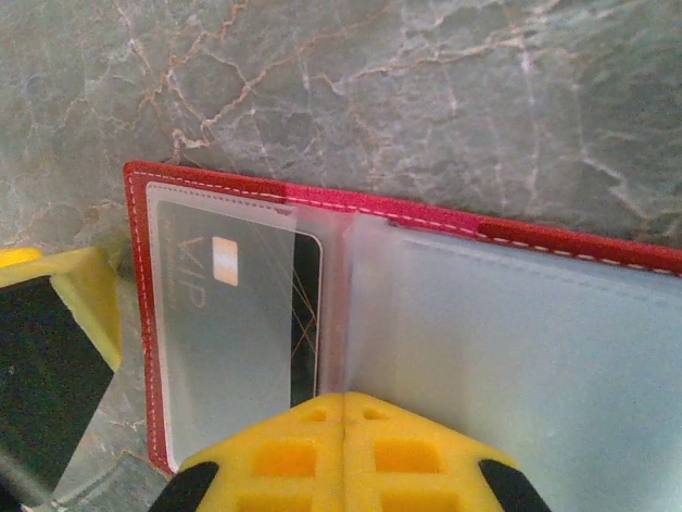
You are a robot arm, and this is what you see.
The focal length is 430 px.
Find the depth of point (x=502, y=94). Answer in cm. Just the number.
6.6

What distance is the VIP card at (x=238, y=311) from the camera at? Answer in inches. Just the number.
4.3

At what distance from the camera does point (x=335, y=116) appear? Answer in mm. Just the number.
85

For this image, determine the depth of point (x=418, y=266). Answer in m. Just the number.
0.078

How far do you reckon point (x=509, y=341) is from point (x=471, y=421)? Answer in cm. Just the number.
1.9

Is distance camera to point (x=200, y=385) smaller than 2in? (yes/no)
No.

